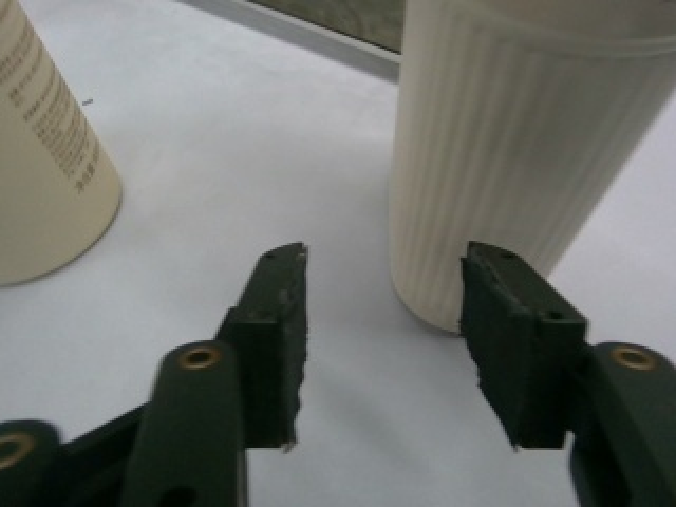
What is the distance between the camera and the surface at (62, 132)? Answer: 16.2 centimetres
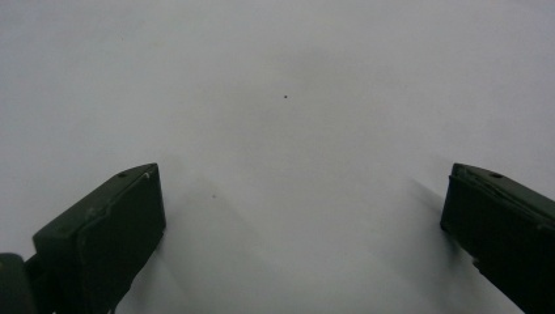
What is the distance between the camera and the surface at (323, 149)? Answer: 10.9 centimetres
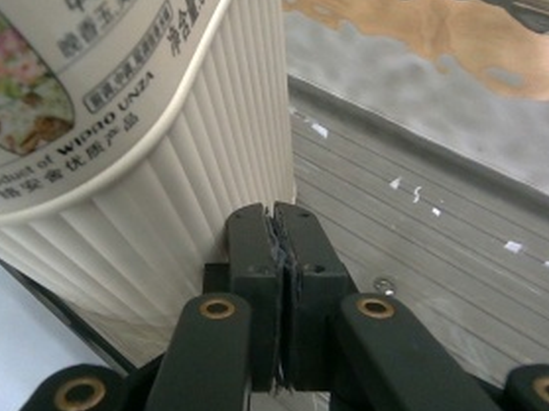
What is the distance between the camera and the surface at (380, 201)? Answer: 18.9 centimetres
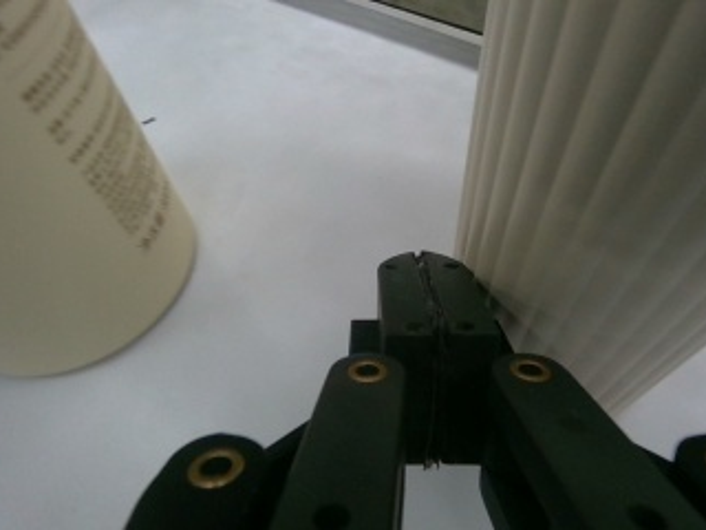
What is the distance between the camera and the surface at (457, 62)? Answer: 21.4 centimetres
